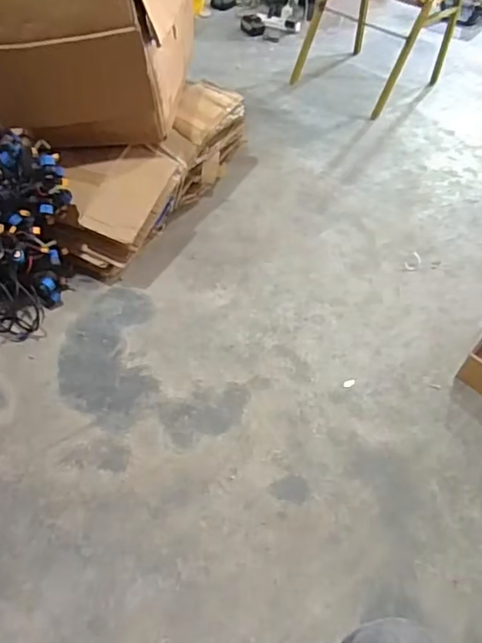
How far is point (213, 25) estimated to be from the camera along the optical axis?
8.096 feet

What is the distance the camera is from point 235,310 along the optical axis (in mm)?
1401

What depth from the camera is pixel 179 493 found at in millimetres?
1034

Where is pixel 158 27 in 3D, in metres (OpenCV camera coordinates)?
(-0.185, -0.644, 1.261)

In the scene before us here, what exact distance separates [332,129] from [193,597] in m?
1.656

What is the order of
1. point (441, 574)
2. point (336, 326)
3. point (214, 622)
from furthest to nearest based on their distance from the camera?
1. point (336, 326)
2. point (441, 574)
3. point (214, 622)

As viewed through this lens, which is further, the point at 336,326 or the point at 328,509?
the point at 336,326

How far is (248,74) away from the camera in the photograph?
7.644ft

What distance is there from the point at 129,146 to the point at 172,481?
0.842 metres

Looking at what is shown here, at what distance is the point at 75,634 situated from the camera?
845 mm

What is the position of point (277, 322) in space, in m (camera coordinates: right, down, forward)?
(0.090, 0.008, 1.395)

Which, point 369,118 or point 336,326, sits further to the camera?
point 369,118

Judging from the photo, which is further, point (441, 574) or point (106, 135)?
point (106, 135)

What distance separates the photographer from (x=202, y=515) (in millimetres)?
1013

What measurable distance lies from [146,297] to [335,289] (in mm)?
505

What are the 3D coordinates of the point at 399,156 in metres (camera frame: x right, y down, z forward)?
(0.537, -0.554, 1.940)

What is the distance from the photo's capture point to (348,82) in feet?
7.304

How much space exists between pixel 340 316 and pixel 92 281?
2.133 feet

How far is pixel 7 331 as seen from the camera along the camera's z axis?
4.105 ft

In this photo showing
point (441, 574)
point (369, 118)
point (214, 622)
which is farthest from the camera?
point (369, 118)

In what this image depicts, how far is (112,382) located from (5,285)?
0.349m

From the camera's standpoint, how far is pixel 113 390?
1.190 m

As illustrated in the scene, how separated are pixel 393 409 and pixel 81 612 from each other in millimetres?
771
